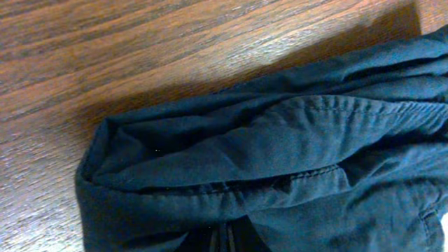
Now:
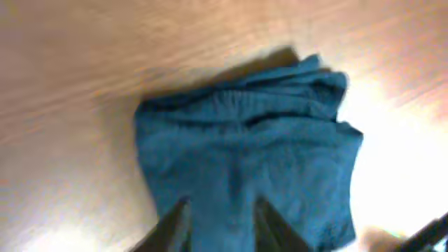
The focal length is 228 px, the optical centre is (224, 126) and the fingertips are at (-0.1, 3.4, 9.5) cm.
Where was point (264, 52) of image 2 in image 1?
[371, 14]
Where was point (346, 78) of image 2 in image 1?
out of view
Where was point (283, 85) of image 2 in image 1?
[409, 77]
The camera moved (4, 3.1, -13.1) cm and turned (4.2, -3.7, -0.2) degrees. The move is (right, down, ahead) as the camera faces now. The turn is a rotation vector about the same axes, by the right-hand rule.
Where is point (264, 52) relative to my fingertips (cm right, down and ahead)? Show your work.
In image 1: (371, 14)
Lens distortion: small
Without the rotation = (371, 14) rotated by (-4.2, 3.7, 0.2) degrees = (388, 30)
Parallax in x = 388 - 264 = 124 px
Pixels from centre = 388 - 224 = 164 px
Depth = (focal length * move right - pixels from centre * move ahead) / parallax = (228 * 4 - 164 * (-13.1)) / 124 = (912 - (-2148.4)) / 124 = 3060.4 / 124 = 24.7 cm
Right of the camera = (x - centre x) * depth / focal length = (264 - 224) * 24.7 / 228 = 4.3 cm
Down from the camera = (y - centre y) * depth / focal length = (52 - 126) * 24.7 / 228 = -8.0 cm
From the fingertips = (right, down, depth) - fingertips = (4.3, -8.0, 24.7) - (-0.1, 3.4, 9.5) = (4.4, -11.4, 15.2) cm
Would the fingertips close on that exact spot? no
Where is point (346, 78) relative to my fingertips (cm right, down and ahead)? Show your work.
In image 1: out of view, so can't triangulate
Estimated depth ~ 28.1 cm
Right of the camera = (x - centre x) * depth / focal length = (346 - 224) * 28.1 / 228 = 15.0 cm
Down from the camera = (y - centre y) * depth / focal length = (78 - 126) * 28.1 / 228 = -5.9 cm
From the fingertips = (right, down, depth) - fingertips = (15.0, -5.9, 28.1) - (-0.1, 3.4, 9.5) = (15.1, -9.3, 18.6) cm
Would the fingertips close on that exact spot? no
